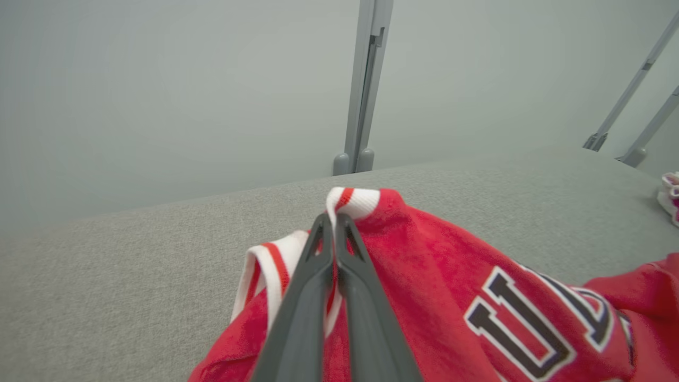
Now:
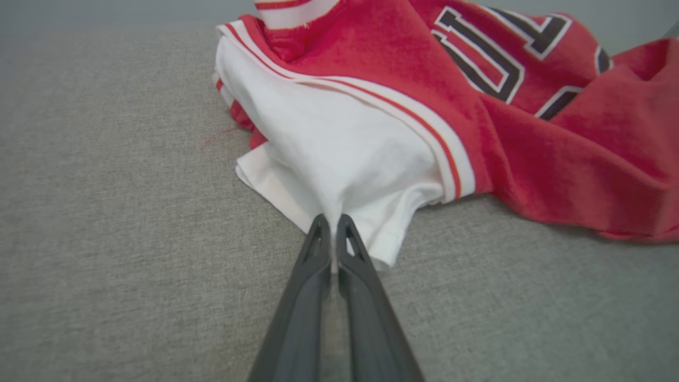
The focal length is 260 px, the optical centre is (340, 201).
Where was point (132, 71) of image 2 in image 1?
[93, 334]
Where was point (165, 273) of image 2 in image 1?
out of view
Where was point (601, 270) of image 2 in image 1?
out of view
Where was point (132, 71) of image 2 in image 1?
[92, 332]
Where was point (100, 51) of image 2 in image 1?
[59, 293]
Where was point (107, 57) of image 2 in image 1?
[66, 304]
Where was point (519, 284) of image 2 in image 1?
out of view
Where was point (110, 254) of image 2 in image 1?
out of view
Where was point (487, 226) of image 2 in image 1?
out of view
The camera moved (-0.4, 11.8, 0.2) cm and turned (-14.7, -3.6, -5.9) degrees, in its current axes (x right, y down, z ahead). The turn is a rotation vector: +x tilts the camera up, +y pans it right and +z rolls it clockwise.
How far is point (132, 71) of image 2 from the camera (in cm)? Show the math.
In image 1: (92, 332)
Lens distortion: too large to triangulate
Estimated depth ≈ 17.8 cm
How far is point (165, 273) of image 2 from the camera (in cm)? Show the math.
In image 1: out of view, so can't triangulate
Estimated depth ≈ 10.2 cm
